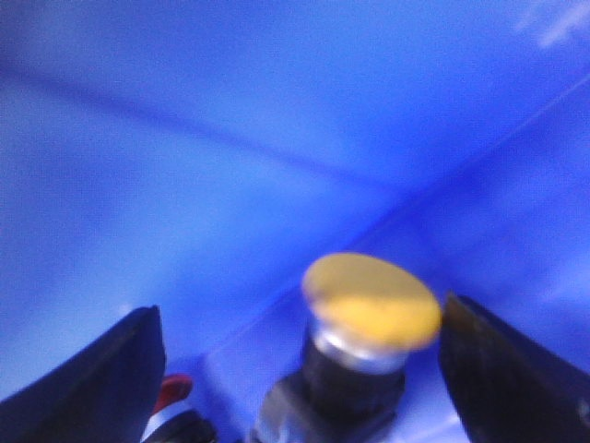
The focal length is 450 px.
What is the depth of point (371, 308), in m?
0.126
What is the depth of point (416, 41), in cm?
9.6
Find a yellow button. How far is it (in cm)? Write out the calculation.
Position in the image: (359, 294)
Endpoints: (352, 341), (390, 264)
Size in pixels = sqrt((390 - 352)^2 + (341 - 264)^2) = 86 px
Real size ≈ 2.6 cm
Depth = focal length * real size / size in pixels = 450 * 2.6 / 86 = 13.6 cm
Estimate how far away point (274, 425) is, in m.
0.150
